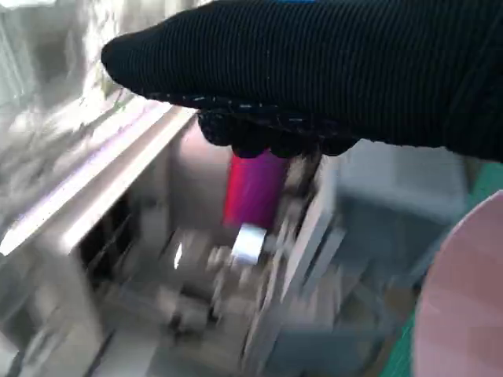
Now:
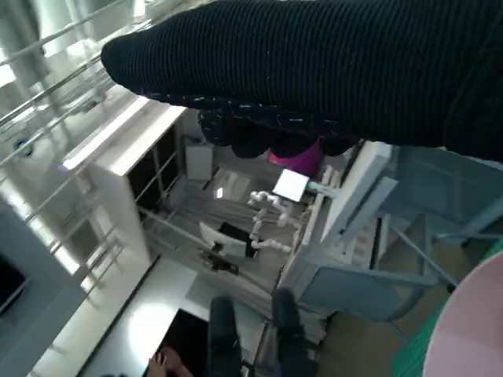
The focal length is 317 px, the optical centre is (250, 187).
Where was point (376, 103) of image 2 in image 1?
on the gripper
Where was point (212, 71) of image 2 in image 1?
on the gripper
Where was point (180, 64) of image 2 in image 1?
on the gripper
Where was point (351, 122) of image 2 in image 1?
on the gripper
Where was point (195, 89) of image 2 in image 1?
on the gripper
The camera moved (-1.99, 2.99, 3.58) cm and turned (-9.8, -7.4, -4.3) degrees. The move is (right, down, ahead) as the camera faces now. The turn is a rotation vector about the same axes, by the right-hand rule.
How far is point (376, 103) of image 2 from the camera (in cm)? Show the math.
Match in image 1: it moves with the camera, so can't triangulate
Depth ≈ 7.0 cm
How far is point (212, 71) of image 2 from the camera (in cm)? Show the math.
Match in image 1: it moves with the camera, so can't triangulate
Depth ≈ 7.9 cm
